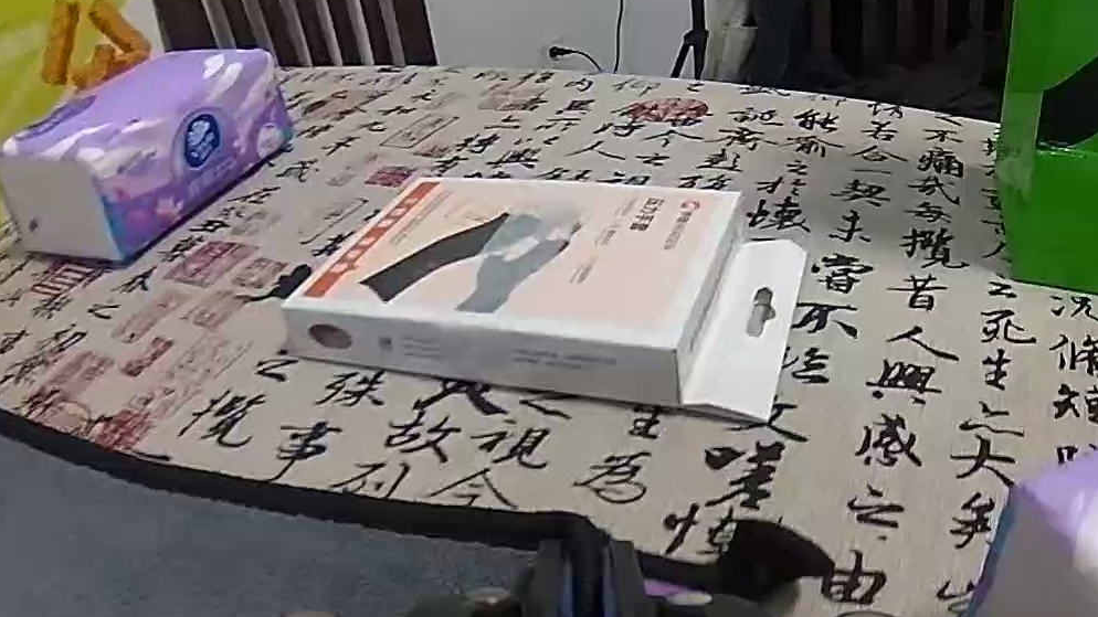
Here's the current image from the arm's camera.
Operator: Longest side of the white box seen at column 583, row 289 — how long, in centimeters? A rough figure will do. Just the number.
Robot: 16
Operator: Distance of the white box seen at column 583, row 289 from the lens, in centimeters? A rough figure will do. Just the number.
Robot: 24
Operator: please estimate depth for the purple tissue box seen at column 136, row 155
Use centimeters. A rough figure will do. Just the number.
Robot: 33
